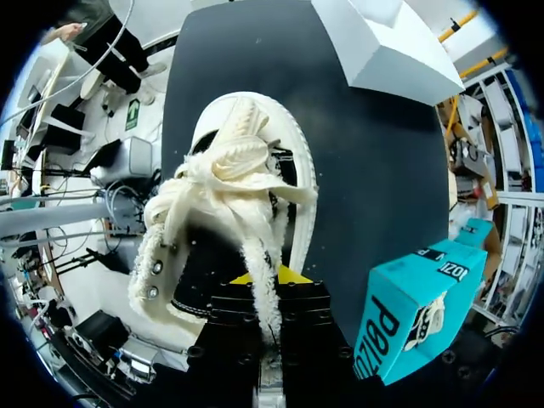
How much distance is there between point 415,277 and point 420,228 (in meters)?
0.14

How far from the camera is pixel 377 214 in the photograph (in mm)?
304

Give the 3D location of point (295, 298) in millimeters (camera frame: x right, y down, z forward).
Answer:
(10, 45, 74)

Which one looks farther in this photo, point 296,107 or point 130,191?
point 130,191

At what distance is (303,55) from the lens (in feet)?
0.94

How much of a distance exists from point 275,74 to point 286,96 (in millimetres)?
58

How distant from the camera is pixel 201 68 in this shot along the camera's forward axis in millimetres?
283

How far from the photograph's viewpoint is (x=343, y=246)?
30.4cm

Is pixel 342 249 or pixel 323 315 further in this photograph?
pixel 342 249

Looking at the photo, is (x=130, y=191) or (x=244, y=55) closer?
(x=244, y=55)

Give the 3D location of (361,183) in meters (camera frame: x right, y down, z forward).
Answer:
(0.162, -0.034, 0.301)

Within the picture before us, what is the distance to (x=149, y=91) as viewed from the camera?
96.6 cm

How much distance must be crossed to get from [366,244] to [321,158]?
18.4 cm

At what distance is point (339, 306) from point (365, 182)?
256 mm

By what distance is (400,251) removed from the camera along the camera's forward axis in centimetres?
30.9

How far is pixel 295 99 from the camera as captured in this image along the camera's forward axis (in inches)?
11.44

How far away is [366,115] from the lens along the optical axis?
11.63 inches

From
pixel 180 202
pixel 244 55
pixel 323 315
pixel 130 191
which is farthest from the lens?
pixel 130 191

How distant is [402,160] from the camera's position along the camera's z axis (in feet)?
0.99

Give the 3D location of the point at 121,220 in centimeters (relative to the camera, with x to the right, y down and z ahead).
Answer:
(-82.8, 10.3, 71.4)

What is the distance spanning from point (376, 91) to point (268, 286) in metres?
0.42

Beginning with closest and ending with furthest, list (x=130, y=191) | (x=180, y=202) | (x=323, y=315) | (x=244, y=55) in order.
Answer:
(x=323, y=315)
(x=180, y=202)
(x=244, y=55)
(x=130, y=191)
